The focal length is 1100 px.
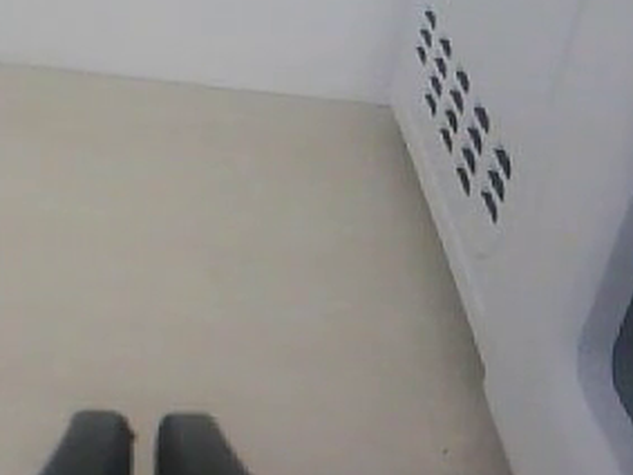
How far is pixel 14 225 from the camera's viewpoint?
0.510 metres

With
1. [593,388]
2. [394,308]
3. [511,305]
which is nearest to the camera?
[593,388]

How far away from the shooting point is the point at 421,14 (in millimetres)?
607

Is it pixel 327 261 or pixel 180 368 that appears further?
pixel 327 261

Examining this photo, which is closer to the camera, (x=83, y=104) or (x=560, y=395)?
(x=560, y=395)

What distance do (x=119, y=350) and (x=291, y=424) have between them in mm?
77

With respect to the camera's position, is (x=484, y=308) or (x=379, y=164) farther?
(x=379, y=164)

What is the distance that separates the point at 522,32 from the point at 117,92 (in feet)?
0.933

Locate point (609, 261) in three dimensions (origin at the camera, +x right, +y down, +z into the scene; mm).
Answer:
(90, 7, 362)

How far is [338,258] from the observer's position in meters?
0.533

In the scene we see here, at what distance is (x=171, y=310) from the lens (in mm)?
474

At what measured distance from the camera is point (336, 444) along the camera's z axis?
419 millimetres

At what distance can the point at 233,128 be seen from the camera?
635 mm

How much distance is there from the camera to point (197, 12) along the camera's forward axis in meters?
0.646

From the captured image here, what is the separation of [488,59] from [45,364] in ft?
0.743

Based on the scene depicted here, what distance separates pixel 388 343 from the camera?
0.480 m

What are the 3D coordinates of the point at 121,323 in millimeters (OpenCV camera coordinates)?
(-82, 37, 458)

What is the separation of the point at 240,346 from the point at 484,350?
0.098 metres

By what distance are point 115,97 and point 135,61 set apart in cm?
2.8

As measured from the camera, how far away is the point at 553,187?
401 millimetres

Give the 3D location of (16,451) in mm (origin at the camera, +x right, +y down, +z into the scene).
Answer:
(-107, 77, 384)

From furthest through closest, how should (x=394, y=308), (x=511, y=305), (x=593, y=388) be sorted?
(x=394, y=308)
(x=511, y=305)
(x=593, y=388)

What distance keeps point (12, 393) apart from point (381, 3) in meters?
0.348
